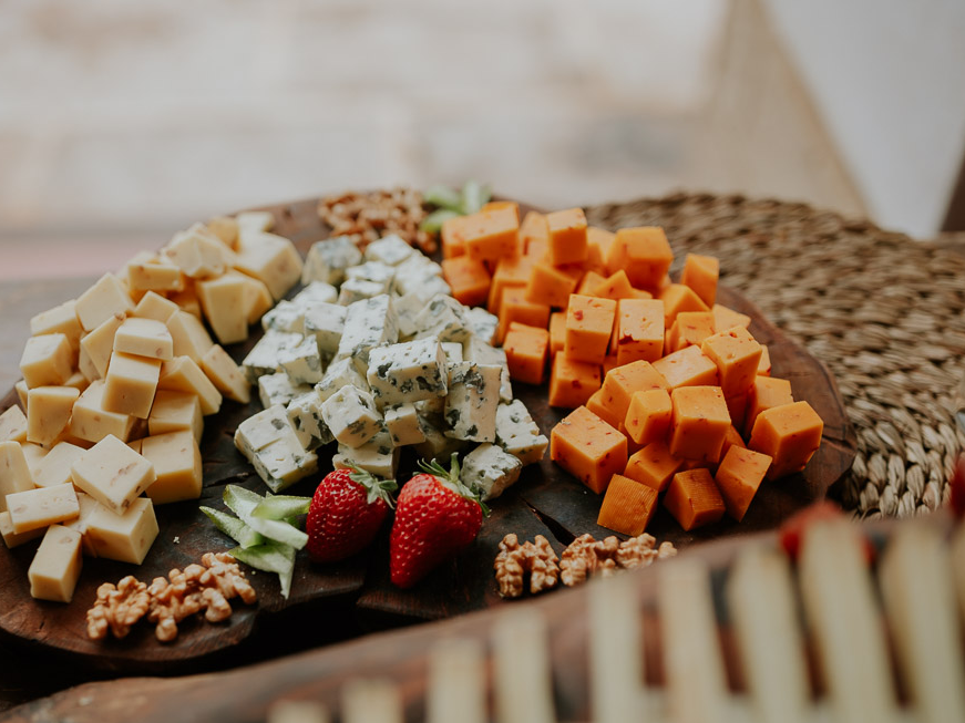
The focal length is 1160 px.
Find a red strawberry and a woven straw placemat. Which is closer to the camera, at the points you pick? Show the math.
Red strawberry: at (431, 522), depth ~ 36.7 cm
Woven straw placemat: at (848, 322), depth ~ 50.0 cm
Comparison: 36.7 < 50.0
Closer: red strawberry
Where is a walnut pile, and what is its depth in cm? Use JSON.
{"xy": [570, 561], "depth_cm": 38.2}
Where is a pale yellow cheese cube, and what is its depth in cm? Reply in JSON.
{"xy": [112, 474], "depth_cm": 38.9}
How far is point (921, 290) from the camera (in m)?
0.51
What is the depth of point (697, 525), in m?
0.40
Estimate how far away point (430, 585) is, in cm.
38.5
